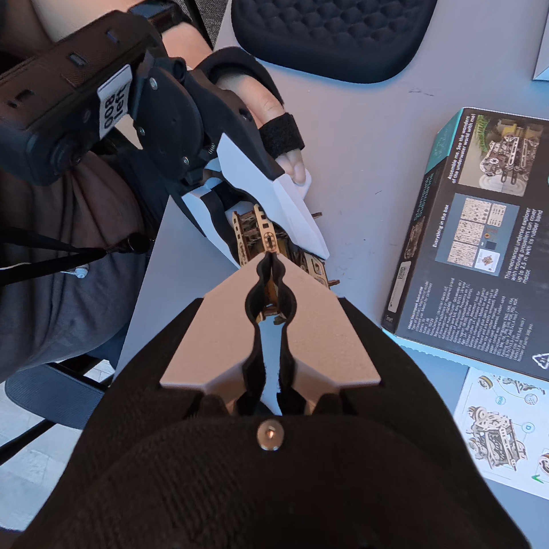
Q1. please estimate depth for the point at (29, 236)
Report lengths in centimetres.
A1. Approximately 22.3 centimetres.

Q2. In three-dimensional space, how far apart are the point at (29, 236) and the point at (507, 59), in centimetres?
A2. Approximately 47.3 centimetres.

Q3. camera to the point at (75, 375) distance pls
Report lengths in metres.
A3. Approximately 0.411 metres.

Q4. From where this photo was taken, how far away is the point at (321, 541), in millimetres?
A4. Approximately 37 millimetres.

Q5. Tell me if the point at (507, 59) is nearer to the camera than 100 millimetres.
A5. No.

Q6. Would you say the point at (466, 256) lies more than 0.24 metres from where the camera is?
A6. No.

